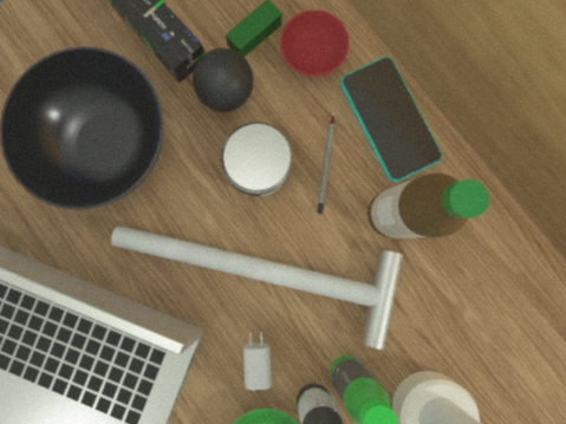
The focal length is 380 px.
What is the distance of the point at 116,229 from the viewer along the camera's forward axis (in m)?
0.44

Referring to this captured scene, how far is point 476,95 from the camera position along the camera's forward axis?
70.9 cm

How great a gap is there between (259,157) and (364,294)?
0.649ft

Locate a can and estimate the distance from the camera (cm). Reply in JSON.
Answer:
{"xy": [257, 158], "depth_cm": 44.1}

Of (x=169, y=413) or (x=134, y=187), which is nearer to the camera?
(x=134, y=187)

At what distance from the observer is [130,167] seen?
458 mm

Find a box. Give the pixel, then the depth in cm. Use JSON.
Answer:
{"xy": [141, 8], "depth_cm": 44.1}

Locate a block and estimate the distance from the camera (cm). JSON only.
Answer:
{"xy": [254, 28], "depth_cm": 46.1}

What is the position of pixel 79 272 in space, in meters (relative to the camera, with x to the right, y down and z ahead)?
(-0.253, 0.075, 0.451)

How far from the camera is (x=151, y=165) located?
0.40m

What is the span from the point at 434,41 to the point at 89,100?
0.59 meters

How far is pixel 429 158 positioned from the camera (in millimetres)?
481

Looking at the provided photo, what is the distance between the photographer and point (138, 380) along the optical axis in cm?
43.5

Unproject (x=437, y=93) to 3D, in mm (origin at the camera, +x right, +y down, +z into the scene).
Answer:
(304, -235, 794)

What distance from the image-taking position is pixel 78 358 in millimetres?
432

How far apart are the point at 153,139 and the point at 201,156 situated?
6.2 cm

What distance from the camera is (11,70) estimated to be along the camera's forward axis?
464 mm

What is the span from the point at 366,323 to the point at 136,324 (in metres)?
0.28
